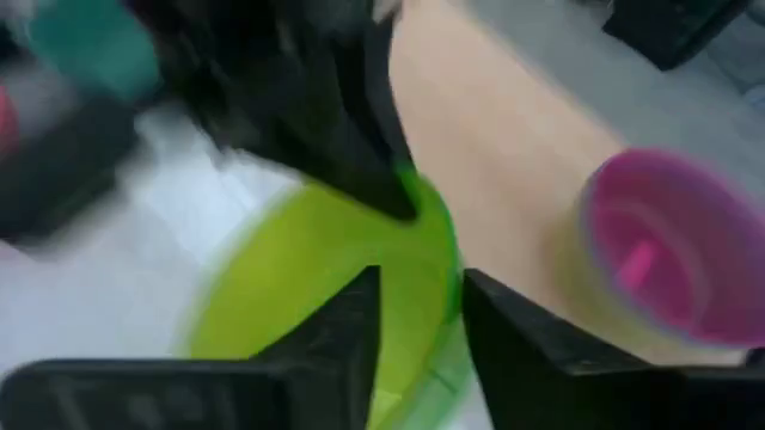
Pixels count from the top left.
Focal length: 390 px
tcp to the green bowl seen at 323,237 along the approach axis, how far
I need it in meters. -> 0.069m more.
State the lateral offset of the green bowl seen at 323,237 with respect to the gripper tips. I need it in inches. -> Approximately 1.5in left.
